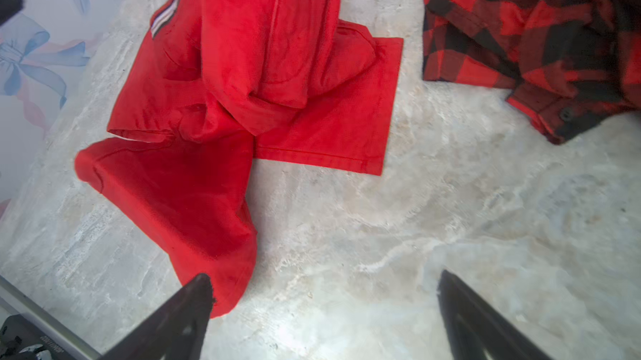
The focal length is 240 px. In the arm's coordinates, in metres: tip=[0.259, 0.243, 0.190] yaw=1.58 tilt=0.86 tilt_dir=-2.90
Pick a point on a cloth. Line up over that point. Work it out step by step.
Cloth: at (290, 92)
Going straight down, the gripper lands at: (369, 260)
Offset right in the image ≈ -0.054 m
Offset up in the image ≈ 0.139 m
Image right, in the arm's axes = (cos(yaw), sin(yaw)) = (cos(1.58), sin(1.58)) = (-0.009, 1.000)
Image up, in the arm's axes = (-sin(yaw), cos(yaw)) = (-1.000, -0.009)
Move = offset right × image right + offset up × image up = -0.054 × (-0.009, 1.000) + 0.139 × (-1.000, -0.009) = (-0.139, -0.055) m
Target = tip + move = (0.259, 0.243) + (-0.139, -0.055) = (0.120, 0.188) m
Distance to move = √((-0.139)² + (-0.055)²) = 0.149 m
Lined up already (within 0.02 m)? 0.149 ≥ 0.02, so no
